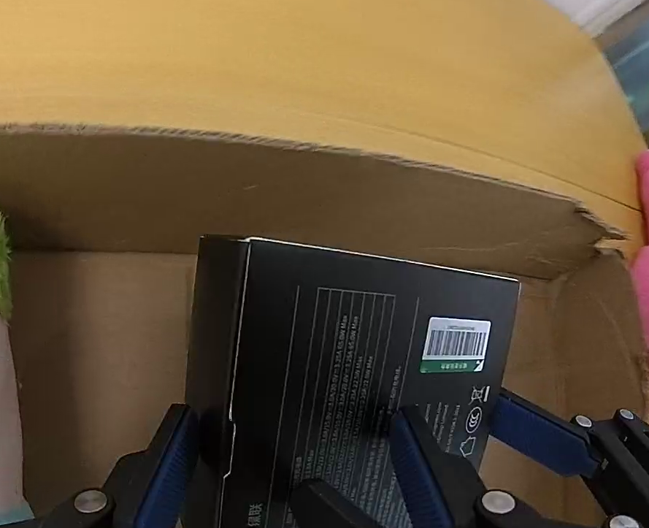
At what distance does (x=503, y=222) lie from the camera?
0.21 metres

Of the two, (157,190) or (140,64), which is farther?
(140,64)

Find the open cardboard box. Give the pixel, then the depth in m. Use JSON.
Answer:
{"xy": [217, 184], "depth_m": 0.150}

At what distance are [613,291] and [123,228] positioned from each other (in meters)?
0.28

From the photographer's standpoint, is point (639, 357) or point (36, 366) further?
point (639, 357)

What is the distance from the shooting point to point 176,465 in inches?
3.67

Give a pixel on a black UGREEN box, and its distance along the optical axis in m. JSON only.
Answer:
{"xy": [349, 374], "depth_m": 0.115}

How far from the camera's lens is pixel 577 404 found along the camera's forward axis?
260 mm

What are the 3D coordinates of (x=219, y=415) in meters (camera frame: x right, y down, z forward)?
(-0.025, 0.037, 0.103)

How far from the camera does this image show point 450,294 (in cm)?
13.1

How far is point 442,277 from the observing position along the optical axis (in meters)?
0.13

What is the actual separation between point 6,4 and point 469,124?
0.35 m

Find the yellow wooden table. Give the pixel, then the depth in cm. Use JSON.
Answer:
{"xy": [144, 9], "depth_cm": 23.4}

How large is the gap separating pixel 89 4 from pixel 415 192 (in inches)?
8.98

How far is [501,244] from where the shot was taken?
0.23 m

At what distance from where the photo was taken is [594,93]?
21.14 inches

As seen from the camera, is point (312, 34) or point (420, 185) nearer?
point (420, 185)

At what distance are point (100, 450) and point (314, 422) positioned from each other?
10.2 cm

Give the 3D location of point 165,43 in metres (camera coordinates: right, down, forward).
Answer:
(-0.092, -0.133, 0.233)

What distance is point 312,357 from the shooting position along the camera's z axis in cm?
10.9
